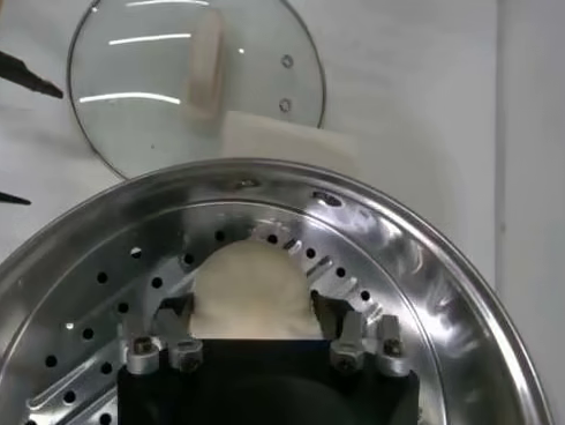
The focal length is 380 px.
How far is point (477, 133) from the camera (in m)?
0.465
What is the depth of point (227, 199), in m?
0.224
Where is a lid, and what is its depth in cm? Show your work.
Position in the image: (129, 57)
Endpoints: (70, 99), (311, 44)
Span in the image = √((311 - 70)² + (99 - 44)²) = 247 px
Real span ≈ 27.9 cm
Distance from the camera = focal length · real span / span in the image = 380 · 27.9 / 247 = 42.9 cm
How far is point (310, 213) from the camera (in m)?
0.228
